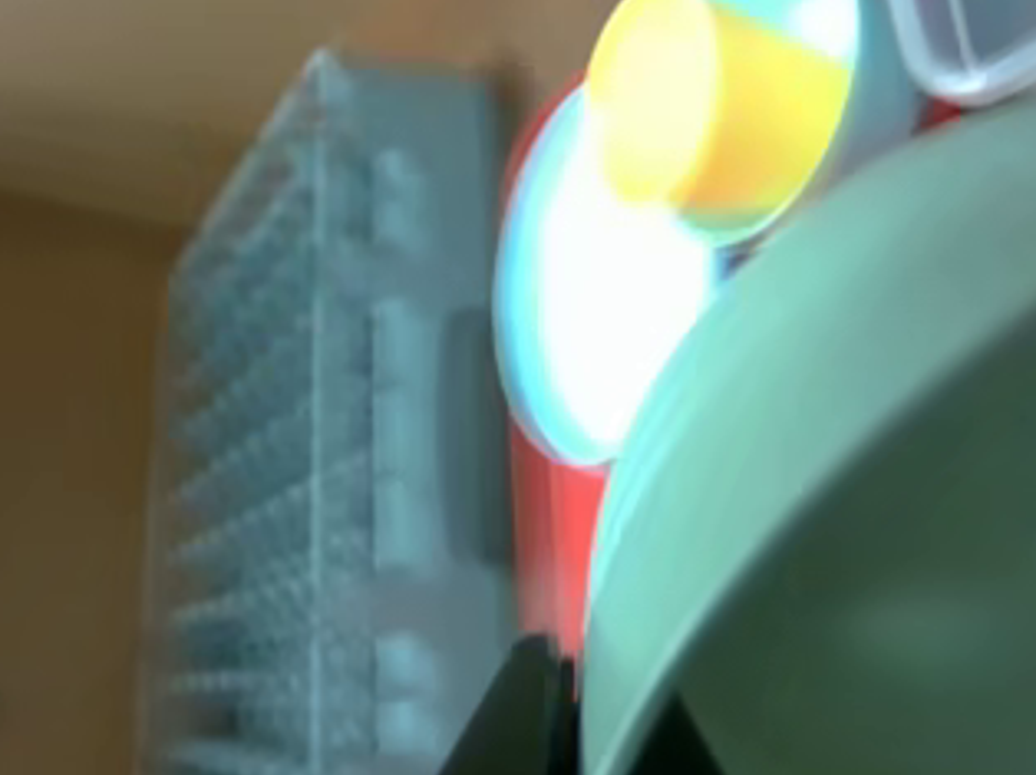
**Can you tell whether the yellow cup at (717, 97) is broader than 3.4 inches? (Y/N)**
N

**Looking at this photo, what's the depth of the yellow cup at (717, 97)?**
13.0 inches

